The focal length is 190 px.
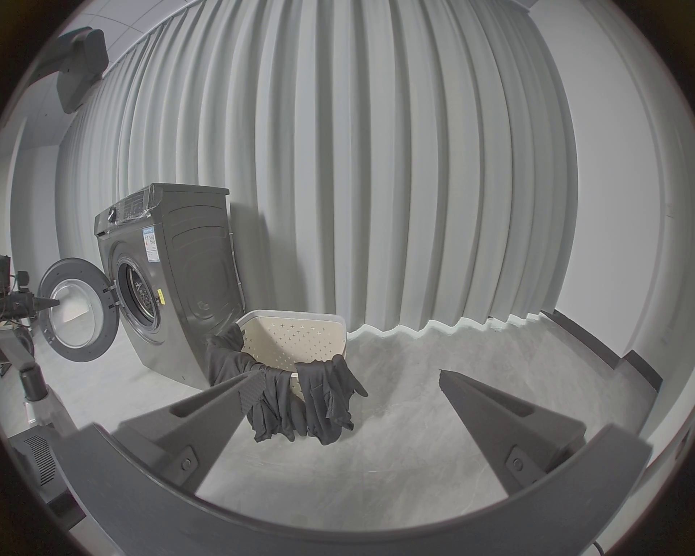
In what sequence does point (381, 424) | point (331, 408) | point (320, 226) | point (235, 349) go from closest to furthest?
1. point (331, 408)
2. point (235, 349)
3. point (381, 424)
4. point (320, 226)

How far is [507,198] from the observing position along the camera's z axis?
0.81 metres

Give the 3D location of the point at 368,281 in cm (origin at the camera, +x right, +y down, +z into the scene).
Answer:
(11.6, 2.0, 105.2)

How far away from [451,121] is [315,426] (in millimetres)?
1432

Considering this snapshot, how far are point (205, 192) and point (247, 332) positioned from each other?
1.875ft

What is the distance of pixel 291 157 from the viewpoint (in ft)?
2.80

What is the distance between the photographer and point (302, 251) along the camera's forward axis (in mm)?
1007

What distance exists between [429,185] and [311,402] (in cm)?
99.7

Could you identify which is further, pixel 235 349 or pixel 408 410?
pixel 408 410

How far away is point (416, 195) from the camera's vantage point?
0.88 meters

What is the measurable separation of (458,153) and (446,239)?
0.47 meters

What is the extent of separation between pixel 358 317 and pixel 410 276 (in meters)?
0.38

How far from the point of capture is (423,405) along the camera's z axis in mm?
624

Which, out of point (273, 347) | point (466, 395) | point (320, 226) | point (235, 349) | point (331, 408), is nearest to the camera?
point (466, 395)

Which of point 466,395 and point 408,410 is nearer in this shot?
point 466,395

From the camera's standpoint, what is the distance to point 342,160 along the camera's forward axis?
824 millimetres

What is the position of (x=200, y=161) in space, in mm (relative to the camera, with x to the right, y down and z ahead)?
(-851, -675, 806)

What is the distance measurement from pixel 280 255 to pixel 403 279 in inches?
26.90

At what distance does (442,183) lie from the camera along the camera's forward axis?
82.6 centimetres

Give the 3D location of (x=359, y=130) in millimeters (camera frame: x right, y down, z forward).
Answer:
(57, -702, 757)

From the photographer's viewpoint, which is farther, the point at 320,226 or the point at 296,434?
the point at 320,226

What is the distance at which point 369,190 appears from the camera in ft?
2.94

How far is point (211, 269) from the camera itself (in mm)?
665
